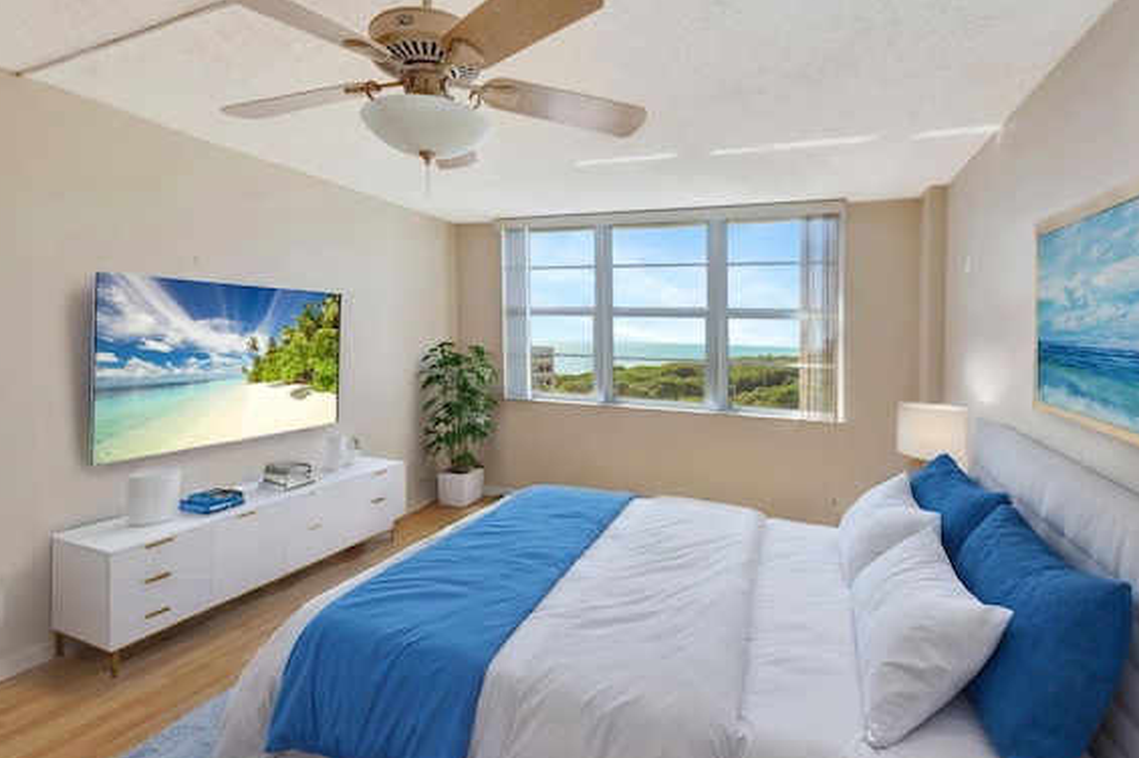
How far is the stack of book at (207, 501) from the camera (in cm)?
291.7
